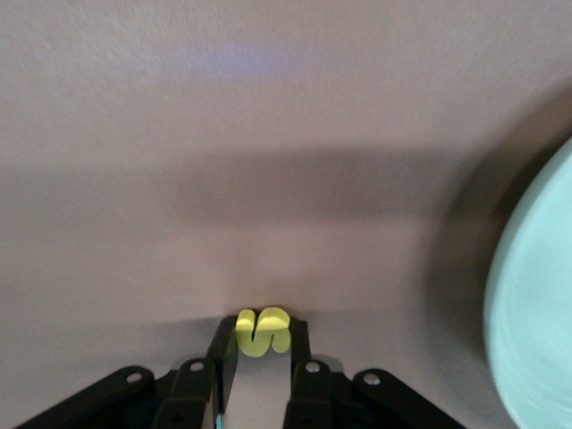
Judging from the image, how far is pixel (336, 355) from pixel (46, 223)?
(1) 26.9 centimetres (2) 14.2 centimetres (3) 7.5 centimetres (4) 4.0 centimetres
(2) 14.2 centimetres
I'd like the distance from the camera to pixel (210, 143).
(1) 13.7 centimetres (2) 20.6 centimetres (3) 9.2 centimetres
(1) 13.7 centimetres
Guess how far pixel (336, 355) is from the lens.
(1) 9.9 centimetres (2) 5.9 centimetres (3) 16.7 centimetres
(3) 16.7 centimetres
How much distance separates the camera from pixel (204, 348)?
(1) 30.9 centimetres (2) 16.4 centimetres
(2) 16.4 centimetres
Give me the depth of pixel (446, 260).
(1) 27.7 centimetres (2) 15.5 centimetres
(2) 15.5 centimetres
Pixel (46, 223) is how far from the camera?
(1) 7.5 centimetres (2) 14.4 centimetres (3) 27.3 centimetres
(2) 14.4 centimetres
